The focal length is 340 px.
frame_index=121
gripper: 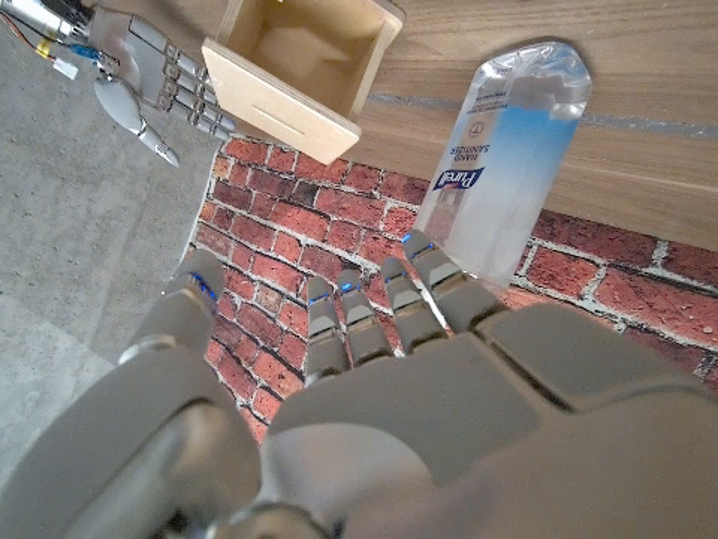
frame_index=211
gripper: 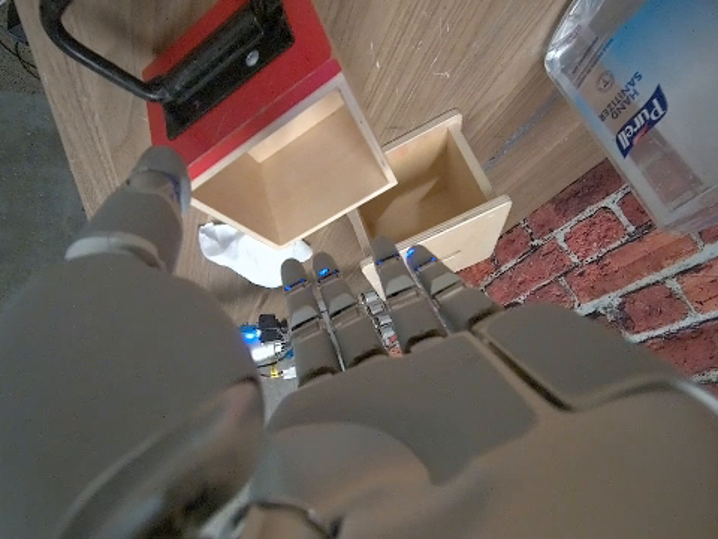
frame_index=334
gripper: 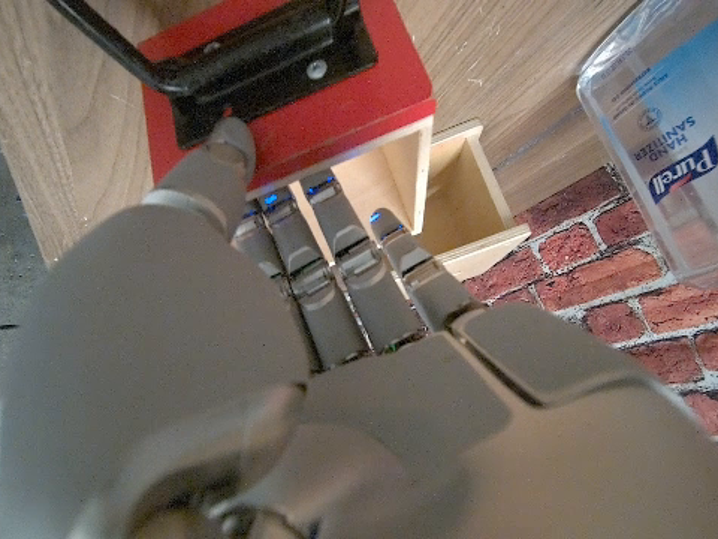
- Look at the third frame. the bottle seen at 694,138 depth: 242 millimetres.
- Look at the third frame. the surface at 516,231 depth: 296 millimetres.
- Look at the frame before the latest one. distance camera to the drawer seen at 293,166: 295 millimetres.
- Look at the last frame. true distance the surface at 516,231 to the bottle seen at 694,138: 114 millimetres.
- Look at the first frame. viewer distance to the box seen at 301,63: 406 millimetres.
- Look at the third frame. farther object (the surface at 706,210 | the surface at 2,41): The surface at 706,210.
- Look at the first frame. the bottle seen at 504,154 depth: 279 millimetres.
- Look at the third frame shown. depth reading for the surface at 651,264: 551 millimetres.
